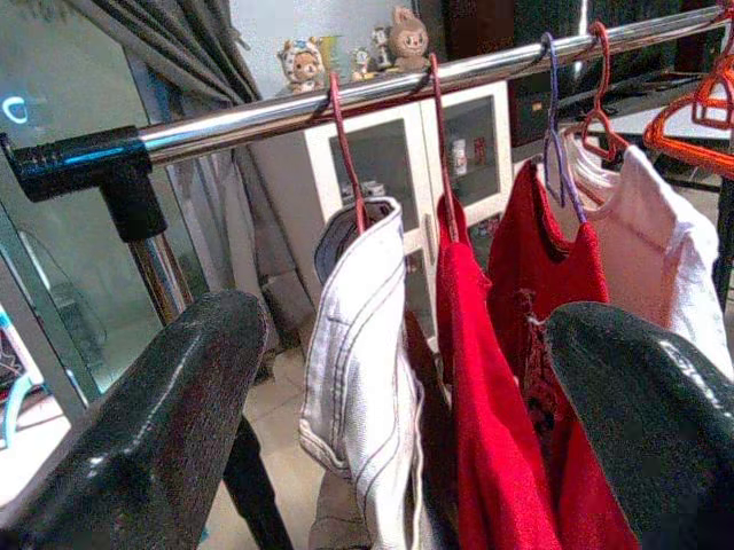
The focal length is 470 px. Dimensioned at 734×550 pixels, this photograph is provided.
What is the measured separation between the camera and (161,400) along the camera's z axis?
64 mm

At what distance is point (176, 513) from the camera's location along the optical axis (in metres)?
0.066

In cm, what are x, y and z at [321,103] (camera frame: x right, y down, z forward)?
(-3.1, -10.7, 29.7)

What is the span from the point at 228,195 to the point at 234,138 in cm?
95.2

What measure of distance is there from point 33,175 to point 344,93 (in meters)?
0.181

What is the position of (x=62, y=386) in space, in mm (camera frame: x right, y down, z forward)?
(-814, 307, 1229)

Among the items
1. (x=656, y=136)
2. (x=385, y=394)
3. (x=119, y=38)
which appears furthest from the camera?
(x=119, y=38)

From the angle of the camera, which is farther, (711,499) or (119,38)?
(119,38)

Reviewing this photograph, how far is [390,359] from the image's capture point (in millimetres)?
242

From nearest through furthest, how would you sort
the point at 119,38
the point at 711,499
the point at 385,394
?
the point at 711,499 < the point at 385,394 < the point at 119,38

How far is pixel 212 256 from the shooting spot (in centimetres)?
128.0

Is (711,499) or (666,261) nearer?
(711,499)

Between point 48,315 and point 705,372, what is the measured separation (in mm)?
1430

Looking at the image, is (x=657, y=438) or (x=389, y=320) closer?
(x=657, y=438)

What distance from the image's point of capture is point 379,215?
30.0 centimetres

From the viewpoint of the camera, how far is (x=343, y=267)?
256 mm

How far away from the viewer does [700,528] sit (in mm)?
62

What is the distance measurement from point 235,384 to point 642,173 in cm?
32.4

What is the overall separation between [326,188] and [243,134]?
74.9 centimetres

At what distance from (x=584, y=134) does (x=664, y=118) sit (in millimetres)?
304

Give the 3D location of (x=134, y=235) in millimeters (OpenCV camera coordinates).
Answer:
(-142, -22, 281)

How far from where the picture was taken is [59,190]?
247 mm

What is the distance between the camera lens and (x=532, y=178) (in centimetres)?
39.1
